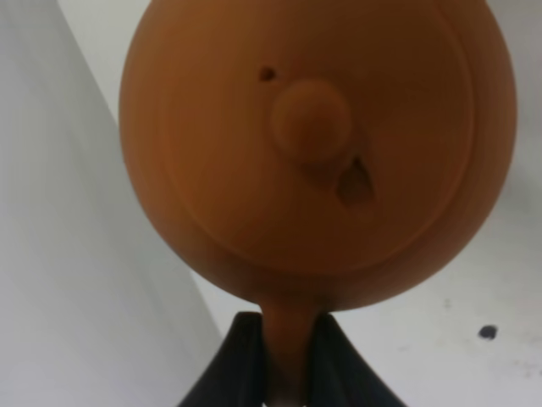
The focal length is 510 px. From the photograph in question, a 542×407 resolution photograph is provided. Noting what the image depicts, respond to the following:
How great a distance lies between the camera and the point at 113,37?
0.883 ft

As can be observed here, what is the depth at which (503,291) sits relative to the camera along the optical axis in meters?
0.184

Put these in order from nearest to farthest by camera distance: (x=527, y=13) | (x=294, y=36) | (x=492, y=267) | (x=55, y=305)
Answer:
(x=294, y=36), (x=527, y=13), (x=492, y=267), (x=55, y=305)

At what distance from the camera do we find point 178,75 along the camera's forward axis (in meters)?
0.099

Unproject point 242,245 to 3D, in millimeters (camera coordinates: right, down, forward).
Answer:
(-6, 8, 101)

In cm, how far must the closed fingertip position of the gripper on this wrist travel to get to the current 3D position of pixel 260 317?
1.1

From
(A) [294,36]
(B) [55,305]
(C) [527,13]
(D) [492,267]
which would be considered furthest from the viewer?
(B) [55,305]

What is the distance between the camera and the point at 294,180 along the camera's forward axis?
98 mm

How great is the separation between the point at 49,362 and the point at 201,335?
9.7 cm

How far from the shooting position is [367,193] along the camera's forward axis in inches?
3.97

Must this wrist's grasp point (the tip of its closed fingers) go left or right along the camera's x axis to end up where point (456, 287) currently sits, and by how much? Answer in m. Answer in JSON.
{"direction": "right", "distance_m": 0.065}

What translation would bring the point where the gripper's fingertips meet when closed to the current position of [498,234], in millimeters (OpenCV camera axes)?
(72, -20, 51)

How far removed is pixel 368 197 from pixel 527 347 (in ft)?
0.410

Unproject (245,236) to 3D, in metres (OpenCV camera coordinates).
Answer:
(-0.006, 0.006, 0.101)

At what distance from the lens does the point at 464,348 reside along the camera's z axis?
8.18 inches

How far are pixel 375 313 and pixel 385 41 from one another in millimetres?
160

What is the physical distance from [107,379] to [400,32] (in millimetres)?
325

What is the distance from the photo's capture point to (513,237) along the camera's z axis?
6.78 inches

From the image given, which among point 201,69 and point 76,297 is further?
point 76,297

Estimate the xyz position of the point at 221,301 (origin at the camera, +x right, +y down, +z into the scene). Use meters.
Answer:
(-0.033, 0.059, 0.318)

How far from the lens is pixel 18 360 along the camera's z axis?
0.315m

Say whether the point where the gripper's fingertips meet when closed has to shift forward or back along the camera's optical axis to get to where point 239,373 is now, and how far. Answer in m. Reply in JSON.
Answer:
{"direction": "back", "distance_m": 0.032}

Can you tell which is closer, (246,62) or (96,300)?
(246,62)

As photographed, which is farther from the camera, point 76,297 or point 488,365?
point 76,297

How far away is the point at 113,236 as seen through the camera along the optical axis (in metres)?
0.356

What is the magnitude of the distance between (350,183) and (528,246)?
99mm

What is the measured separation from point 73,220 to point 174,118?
270mm
